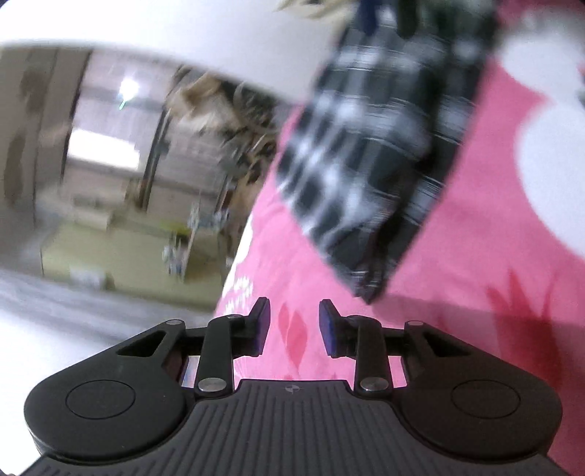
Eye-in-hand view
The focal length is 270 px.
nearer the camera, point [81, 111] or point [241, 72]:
Point [241, 72]
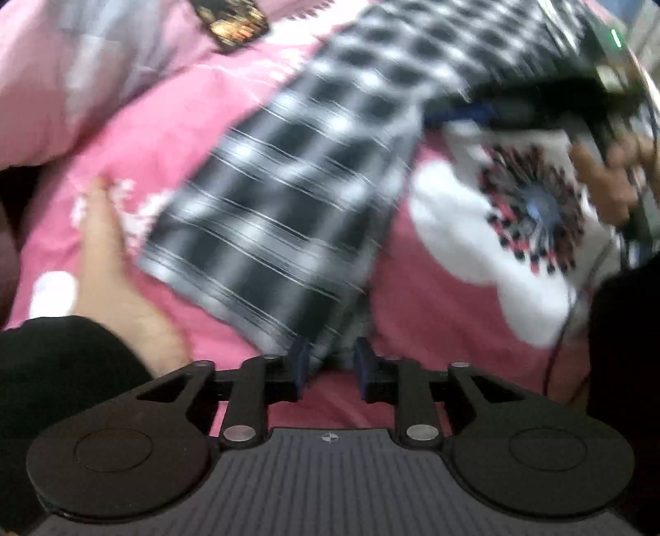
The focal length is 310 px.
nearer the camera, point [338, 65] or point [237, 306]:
Point [237, 306]
